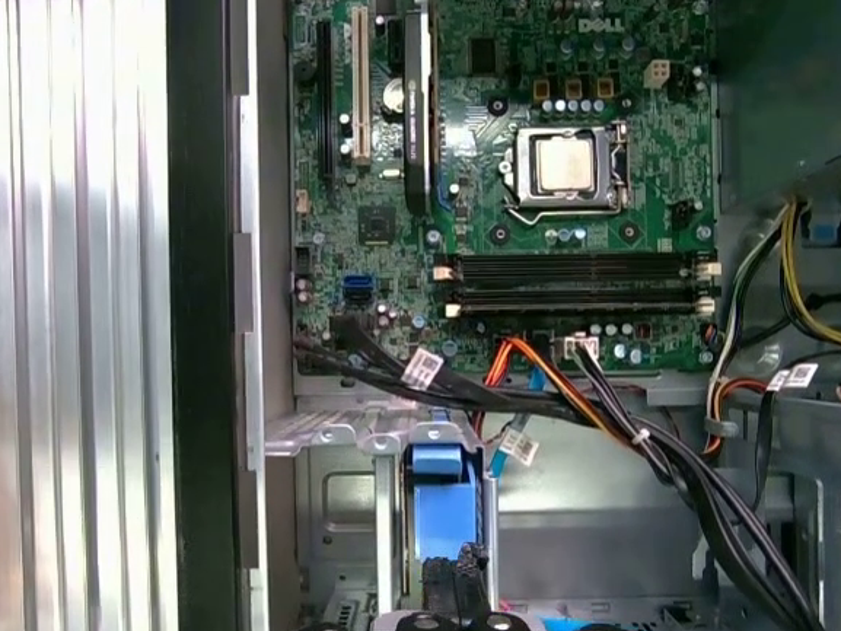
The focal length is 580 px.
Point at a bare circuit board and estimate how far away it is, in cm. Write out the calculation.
Position in the image: (502, 156)
Endpoints: (295, 185), (713, 185)
Size in pixels = 713 - 295 = 418 px
True size ~ 24.4 cm
Distance = focal length * true size / size in pixels = 580 * 24.4 / 418 = 33.9 cm
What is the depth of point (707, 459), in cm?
30.7
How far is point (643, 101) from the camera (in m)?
0.333
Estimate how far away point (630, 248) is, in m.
0.334
